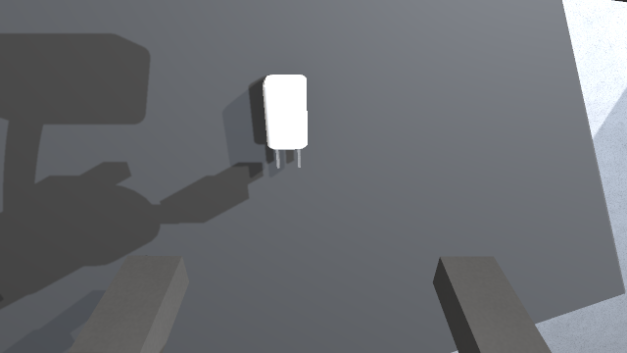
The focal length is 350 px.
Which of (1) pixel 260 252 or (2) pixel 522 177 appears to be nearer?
(2) pixel 522 177

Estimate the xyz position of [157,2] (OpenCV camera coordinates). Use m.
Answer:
(-0.078, -0.087, 0.175)

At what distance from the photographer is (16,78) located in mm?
193

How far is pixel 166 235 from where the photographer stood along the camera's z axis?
0.836ft

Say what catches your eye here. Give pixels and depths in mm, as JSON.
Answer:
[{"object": "charger", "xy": [285, 113], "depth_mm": 184}]

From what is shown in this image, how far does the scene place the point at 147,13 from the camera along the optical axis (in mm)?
177

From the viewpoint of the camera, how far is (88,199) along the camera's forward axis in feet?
0.78

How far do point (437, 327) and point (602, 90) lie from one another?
3.681 feet

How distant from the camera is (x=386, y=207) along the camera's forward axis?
0.24 m

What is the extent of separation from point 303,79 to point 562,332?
2.08 meters

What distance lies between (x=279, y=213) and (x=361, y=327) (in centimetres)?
14.7

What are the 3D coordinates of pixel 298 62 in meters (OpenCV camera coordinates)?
(-0.008, -0.063, 0.191)

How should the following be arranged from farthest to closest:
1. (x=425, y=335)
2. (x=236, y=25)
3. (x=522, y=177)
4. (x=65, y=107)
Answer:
(x=425, y=335), (x=522, y=177), (x=65, y=107), (x=236, y=25)

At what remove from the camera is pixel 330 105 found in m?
0.20

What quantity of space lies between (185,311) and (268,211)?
133 millimetres

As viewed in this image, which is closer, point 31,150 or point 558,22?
point 558,22

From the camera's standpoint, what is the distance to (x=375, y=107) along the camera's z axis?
0.21m

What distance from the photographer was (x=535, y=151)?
0.22 metres
